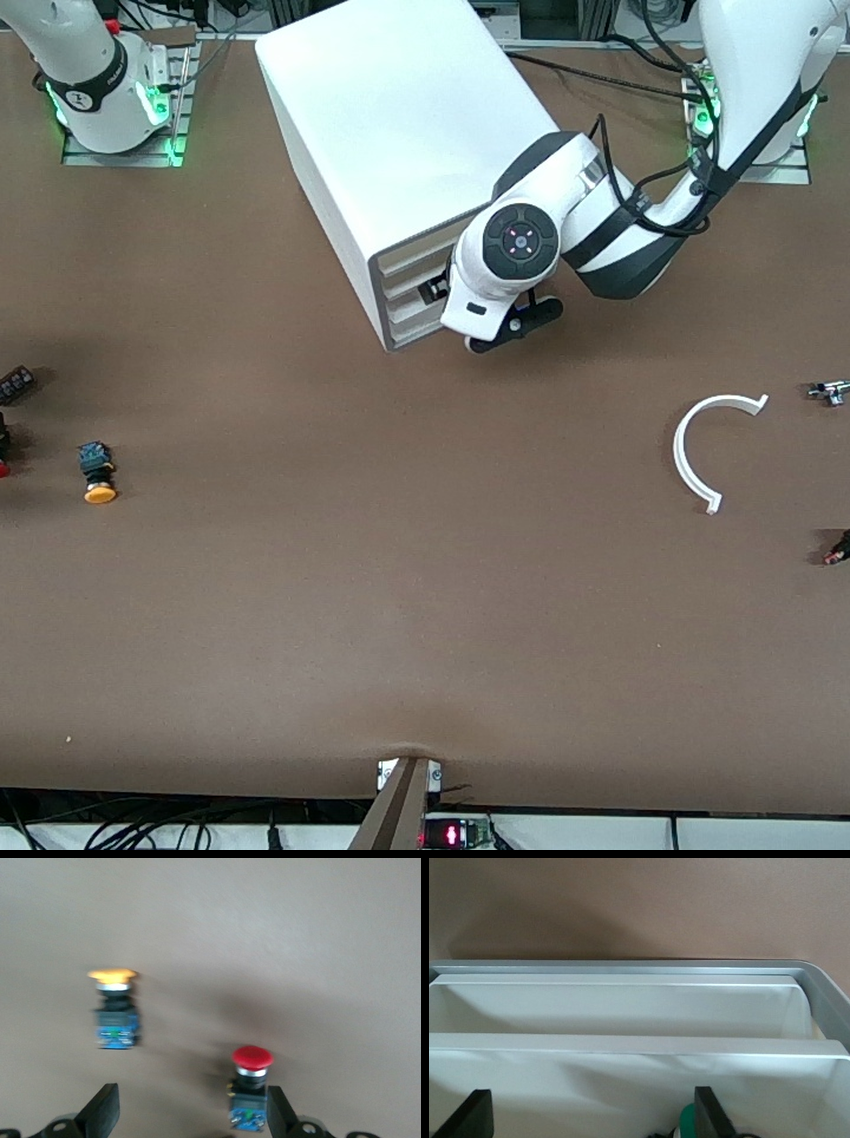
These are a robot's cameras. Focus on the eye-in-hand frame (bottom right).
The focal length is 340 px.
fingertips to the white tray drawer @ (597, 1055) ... 1.9 cm
